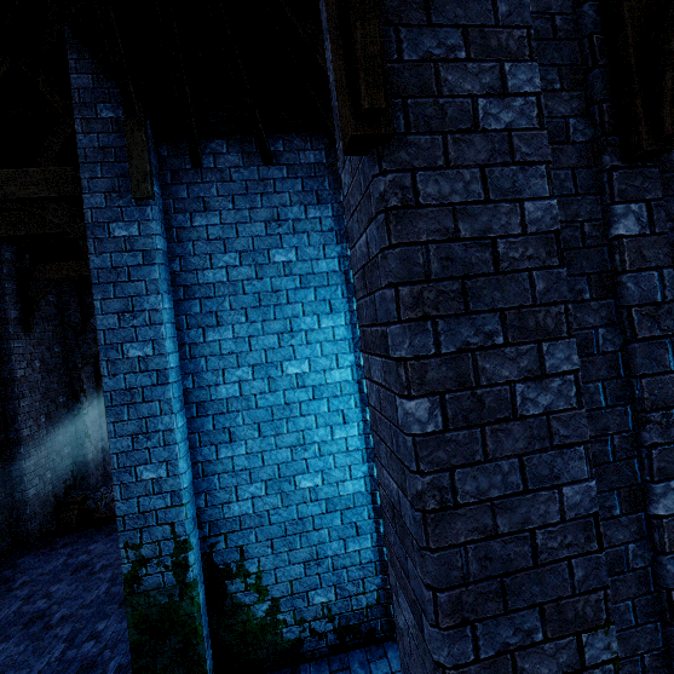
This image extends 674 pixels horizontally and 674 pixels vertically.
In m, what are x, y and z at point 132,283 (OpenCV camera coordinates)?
(-2.50, -0.66, 4.82)

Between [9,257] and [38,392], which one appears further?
[38,392]

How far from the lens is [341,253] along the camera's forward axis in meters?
5.44

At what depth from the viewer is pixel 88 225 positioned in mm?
4756

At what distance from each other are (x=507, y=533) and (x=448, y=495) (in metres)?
0.38

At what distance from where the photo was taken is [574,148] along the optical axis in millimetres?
2618

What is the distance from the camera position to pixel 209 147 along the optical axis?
5202 millimetres

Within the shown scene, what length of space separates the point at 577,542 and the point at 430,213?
1.92 m

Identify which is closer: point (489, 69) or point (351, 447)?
point (489, 69)

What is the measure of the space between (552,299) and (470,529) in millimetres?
1282

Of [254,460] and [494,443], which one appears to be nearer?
[494,443]

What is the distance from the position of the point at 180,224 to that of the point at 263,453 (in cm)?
325

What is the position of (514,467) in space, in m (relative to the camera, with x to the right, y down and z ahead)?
(0.93, 0.68, 2.03)

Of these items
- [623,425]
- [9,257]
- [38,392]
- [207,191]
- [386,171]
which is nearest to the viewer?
[386,171]

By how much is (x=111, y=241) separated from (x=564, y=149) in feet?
16.0

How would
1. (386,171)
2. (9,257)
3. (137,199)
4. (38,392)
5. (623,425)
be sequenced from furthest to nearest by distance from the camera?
(38,392) → (9,257) → (137,199) → (623,425) → (386,171)

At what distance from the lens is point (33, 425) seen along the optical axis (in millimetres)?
10424

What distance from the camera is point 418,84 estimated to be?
1.95m

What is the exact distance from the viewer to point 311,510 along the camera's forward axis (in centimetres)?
541

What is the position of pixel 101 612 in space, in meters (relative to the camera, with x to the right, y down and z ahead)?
(-4.06, 4.74, 7.10)

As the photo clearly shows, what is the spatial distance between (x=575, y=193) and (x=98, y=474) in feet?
51.0

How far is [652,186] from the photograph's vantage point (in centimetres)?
262

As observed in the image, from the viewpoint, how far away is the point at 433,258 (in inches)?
77.6
